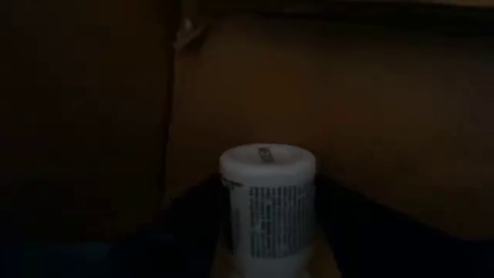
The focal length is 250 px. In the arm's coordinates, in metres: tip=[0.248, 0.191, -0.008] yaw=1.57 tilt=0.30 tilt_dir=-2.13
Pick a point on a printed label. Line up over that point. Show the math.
Printed label: at (268, 202)
Spot straight below the gripper: (272, 184)
Error right in the picture ≈ 0.003 m
Error up in the picture ≈ 0.003 m
Picture right, in the arm's axes = (cos(yaw), sin(yaw)) = (cos(1.57), sin(1.57)) = (0.001, 1.000)
Picture up, in the arm's axes = (-sin(yaw), cos(yaw)) = (-1.000, 0.001)
Move = error right × picture right + error up × picture up = 0.003 × (0.001, 1.000) + 0.003 × (-1.000, 0.001) = (-0.003, 0.003) m
Target = tip + move = (0.248, 0.191) + (-0.003, 0.003) = (0.245, 0.194) m
Length of the move = √((-0.003)² + 0.003²) = 0.004 m
Lined up before the move (within 0.02 m)? 0.004 < 0.02, so yes
